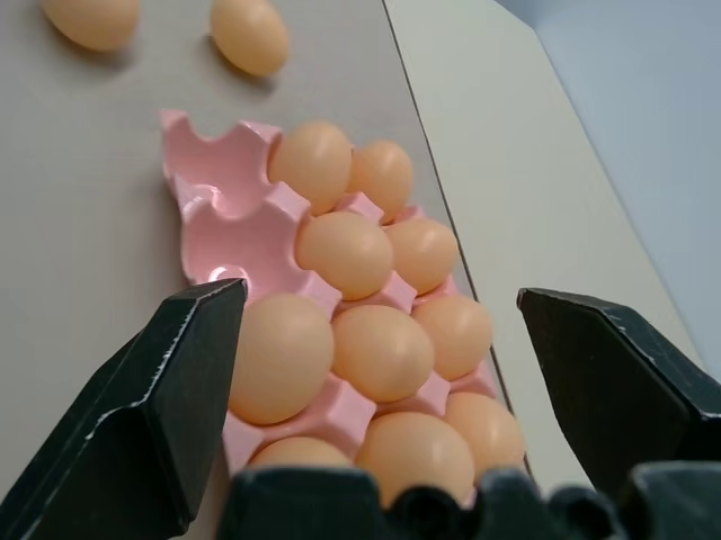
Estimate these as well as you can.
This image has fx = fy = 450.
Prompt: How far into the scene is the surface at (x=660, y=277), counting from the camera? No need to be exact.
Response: 22 in.

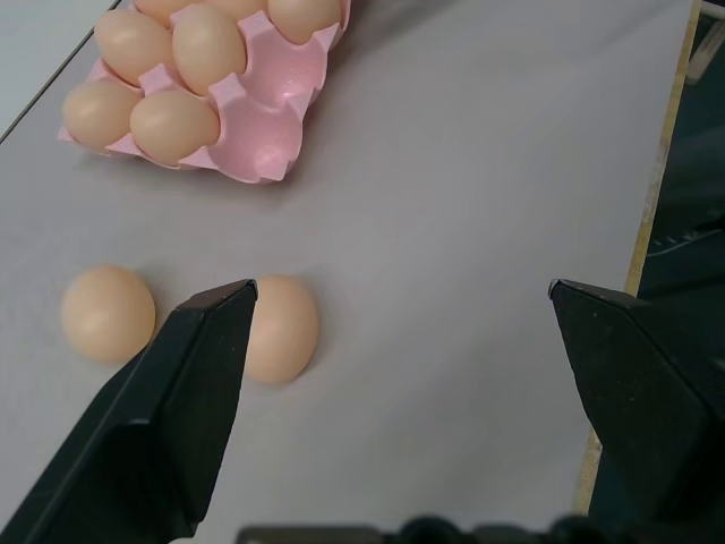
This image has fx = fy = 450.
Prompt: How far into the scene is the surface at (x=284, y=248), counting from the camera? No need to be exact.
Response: 9 in.

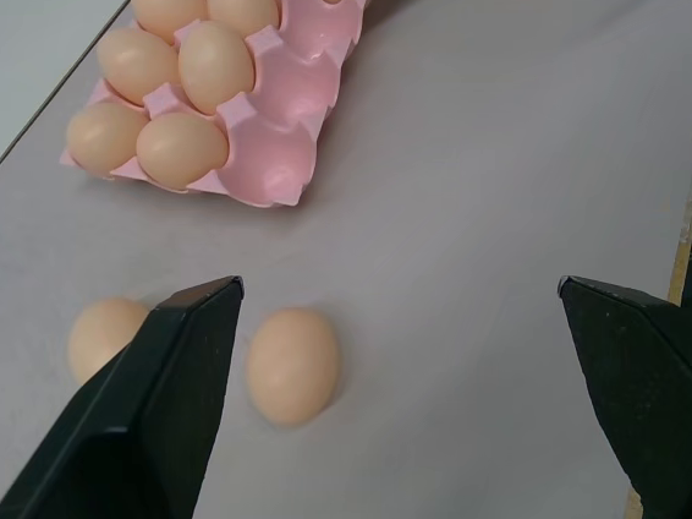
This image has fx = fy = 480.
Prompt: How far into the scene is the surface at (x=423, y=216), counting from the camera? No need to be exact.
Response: 9 in.

